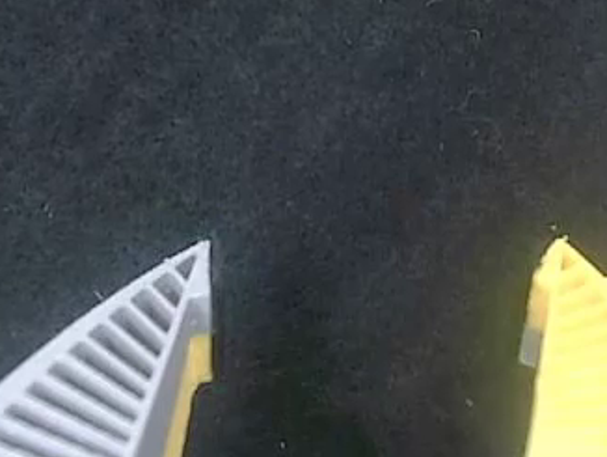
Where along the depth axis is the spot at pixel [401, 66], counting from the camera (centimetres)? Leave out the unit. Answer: 16.3
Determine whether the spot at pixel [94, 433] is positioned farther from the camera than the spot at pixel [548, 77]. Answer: nope
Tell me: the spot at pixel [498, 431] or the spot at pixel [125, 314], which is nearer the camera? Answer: spot at pixel [125, 314]
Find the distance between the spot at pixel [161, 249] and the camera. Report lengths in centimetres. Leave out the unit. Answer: 15.1
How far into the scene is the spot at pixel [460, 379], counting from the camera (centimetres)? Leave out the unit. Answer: 15.9
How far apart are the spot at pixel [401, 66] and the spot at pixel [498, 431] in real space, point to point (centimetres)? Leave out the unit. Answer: 7.0
